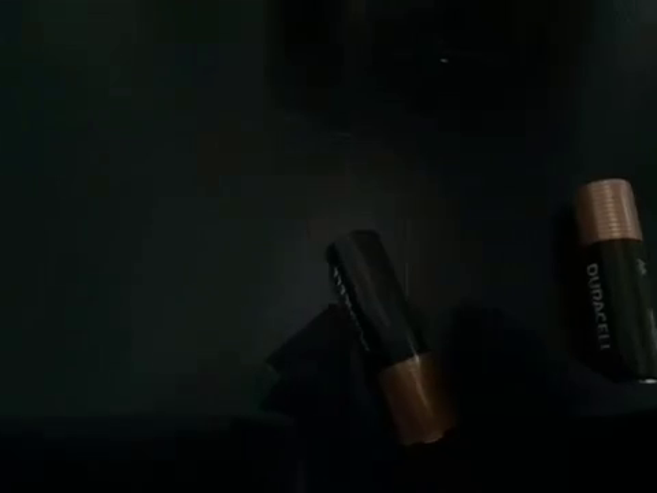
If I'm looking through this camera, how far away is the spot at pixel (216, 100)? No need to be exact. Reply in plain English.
Roughly 0.12 m.

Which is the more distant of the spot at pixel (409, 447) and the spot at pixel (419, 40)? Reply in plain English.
The spot at pixel (419, 40) is the more distant one.

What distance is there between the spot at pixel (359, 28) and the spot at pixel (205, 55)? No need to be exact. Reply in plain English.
0.05 m or so.

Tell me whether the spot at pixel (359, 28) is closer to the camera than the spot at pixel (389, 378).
nope

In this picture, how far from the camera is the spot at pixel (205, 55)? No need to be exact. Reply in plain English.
It's 0.13 m away.

